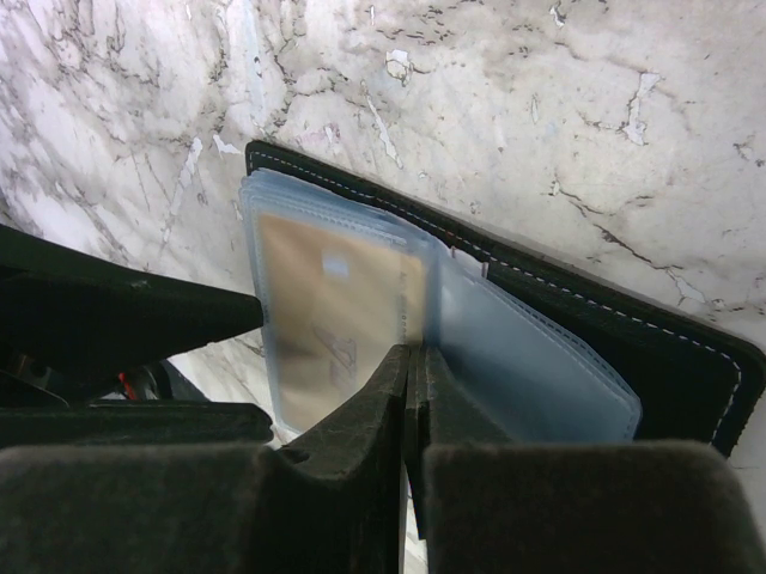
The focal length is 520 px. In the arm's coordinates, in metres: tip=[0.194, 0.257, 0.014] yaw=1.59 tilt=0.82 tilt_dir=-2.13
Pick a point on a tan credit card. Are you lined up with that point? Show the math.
Tan credit card: at (345, 305)
Going straight down, the gripper lands at: (430, 345)
Error right in the picture ≈ -0.021 m
Error up in the picture ≈ 0.011 m
Picture right, in the arm's axes = (cos(yaw), sin(yaw)) = (cos(1.59), sin(1.59)) = (-0.019, 1.000)
Picture up, in the arm's axes = (-sin(yaw), cos(yaw)) = (-1.000, -0.019)
Move = error right × picture right + error up × picture up = -0.021 × (-0.019, 1.000) + 0.011 × (-1.000, -0.019) = (-0.011, -0.021) m
New position = tip + move = (0.194, 0.257) + (-0.011, -0.021) = (0.183, 0.236) m
Distance to move = √((-0.011)² + (-0.021)²) = 0.024 m
Lined up (within 0.02 m)? 0.024 ≥ 0.02, so no
